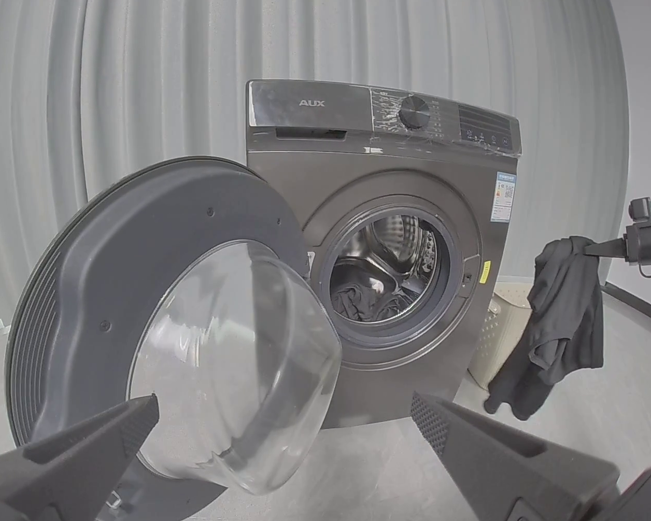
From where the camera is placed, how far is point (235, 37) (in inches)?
29.00

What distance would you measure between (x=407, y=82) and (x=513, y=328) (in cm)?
95.5

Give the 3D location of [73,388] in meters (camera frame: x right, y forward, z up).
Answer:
(-0.159, 0.116, -0.085)

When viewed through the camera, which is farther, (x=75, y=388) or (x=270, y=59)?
(x=270, y=59)

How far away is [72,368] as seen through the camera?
116 mm

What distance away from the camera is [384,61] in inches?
35.80

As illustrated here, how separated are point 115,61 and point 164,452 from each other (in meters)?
1.158

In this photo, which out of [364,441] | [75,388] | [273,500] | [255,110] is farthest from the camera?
[364,441]

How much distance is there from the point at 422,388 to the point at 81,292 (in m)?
0.807

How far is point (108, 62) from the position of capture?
62.5 centimetres

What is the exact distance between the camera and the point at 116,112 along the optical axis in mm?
704

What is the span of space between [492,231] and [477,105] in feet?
2.696

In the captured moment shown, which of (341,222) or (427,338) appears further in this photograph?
(427,338)

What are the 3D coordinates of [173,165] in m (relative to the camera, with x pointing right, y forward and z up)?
(-0.126, 0.197, 0.082)

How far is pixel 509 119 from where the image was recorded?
51.5 cm

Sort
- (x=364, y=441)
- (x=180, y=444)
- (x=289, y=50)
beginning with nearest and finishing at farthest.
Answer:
(x=180, y=444), (x=364, y=441), (x=289, y=50)

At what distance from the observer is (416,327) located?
638 millimetres

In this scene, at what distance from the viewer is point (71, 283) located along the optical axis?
12.0 cm

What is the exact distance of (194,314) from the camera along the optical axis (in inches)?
8.18

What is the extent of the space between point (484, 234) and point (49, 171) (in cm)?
143.1

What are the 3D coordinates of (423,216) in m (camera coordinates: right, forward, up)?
(0.200, 0.540, 0.089)

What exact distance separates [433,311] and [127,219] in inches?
25.22

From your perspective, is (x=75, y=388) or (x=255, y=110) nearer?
(x=75, y=388)
